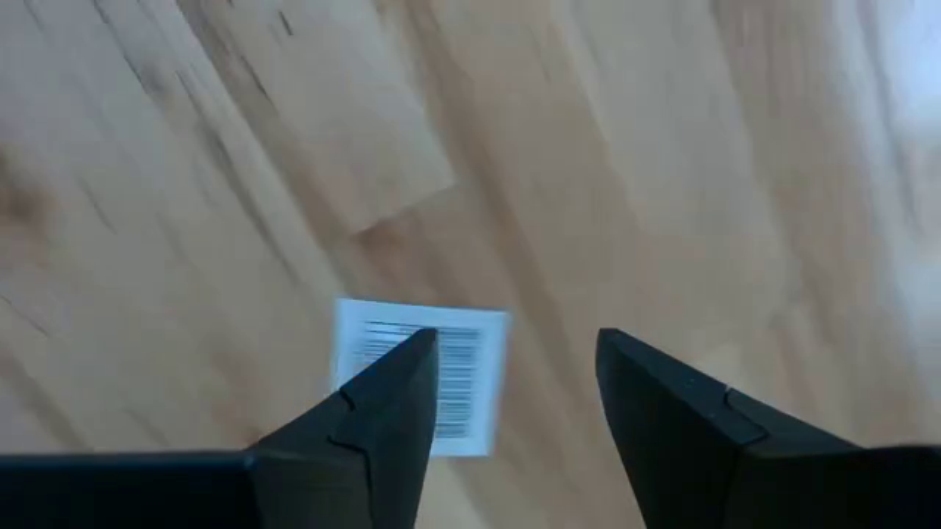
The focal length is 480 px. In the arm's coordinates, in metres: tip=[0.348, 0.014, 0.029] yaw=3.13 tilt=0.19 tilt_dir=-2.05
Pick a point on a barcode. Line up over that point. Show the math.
Barcode: pixel (460, 379)
Where the gripper would land: (503, 300)
Offset right in the image ≈ -0.014 m
Offset up in the image ≈ -0.025 m
Image right, in the arm's axes = (cos(yaw), sin(yaw)) = (cos(3.13), sin(3.13)) = (-1.000, 0.012)
Image up, in the arm's axes = (-sin(yaw), cos(yaw)) = (-0.012, -1.000)
Move = offset right · image right + offset up · image up = -0.014 · (-1.000, 0.012) + (-0.025) · (-0.012, -1.000) = (0.014, 0.025) m
Target = tip + move = (0.348, 0.014) + (0.014, 0.025) = (0.362, 0.039) m
Distance to move = √(0.014² + 0.025²) = 0.029 m
Lined up before the move (within 0.02 m)? 0.029 ≥ 0.02, so no
